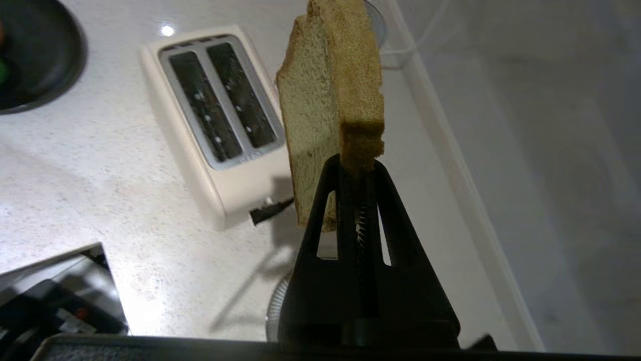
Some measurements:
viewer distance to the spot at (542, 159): 0.52 metres
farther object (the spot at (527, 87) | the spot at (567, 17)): the spot at (527, 87)
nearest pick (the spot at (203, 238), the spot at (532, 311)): the spot at (203, 238)
